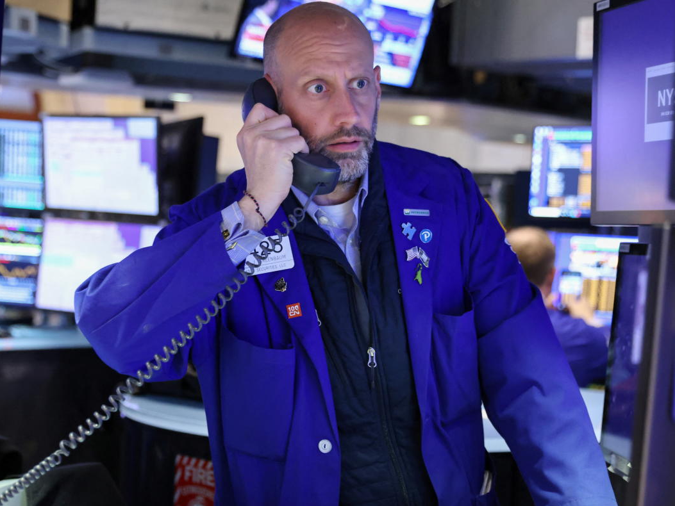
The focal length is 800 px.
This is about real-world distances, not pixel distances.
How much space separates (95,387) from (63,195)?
31.1 inches

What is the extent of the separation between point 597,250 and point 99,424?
234 cm

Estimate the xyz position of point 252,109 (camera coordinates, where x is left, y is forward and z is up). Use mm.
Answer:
(161, 1496, 270)

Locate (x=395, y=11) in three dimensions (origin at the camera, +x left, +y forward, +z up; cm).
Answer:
(-32, 436, 132)

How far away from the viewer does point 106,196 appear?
314 centimetres

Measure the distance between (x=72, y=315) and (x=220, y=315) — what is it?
1909 mm

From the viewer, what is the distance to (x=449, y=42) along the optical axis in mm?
5512

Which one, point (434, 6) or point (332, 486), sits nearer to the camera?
point (332, 486)

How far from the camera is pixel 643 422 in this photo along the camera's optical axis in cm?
66

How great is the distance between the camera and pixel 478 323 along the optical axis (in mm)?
1537

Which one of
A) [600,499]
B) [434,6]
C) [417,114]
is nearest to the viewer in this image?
[600,499]

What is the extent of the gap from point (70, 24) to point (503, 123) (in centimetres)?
413

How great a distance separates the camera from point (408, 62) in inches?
179

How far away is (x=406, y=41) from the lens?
4.47 m

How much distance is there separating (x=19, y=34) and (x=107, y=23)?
50 centimetres

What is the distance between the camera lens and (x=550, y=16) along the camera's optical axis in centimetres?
379

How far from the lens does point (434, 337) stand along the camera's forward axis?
1480 mm

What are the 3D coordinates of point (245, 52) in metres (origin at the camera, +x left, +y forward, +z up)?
(0.48, 4.12, 1.04)

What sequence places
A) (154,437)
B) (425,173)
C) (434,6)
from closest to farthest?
1. (425,173)
2. (154,437)
3. (434,6)

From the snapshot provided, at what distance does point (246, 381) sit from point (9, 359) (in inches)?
76.0

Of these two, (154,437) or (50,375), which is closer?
(154,437)

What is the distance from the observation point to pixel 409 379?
1.47m

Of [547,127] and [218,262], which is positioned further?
[547,127]
